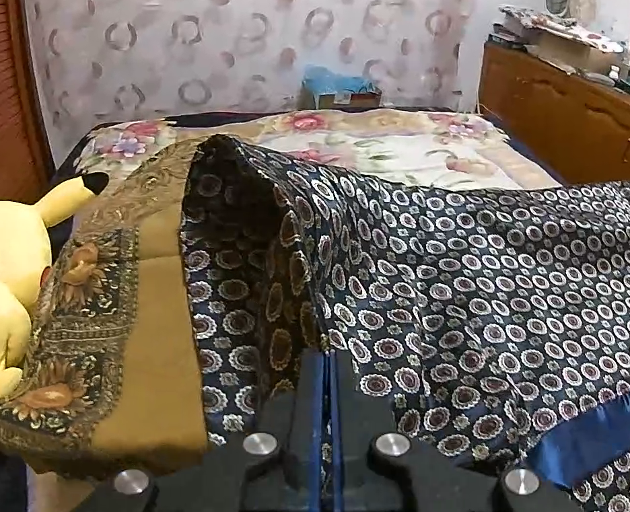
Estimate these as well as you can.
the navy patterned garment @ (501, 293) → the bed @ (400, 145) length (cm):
100
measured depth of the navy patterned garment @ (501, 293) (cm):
27
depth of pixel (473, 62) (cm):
199
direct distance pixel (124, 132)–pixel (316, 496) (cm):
130
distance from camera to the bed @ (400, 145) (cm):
120
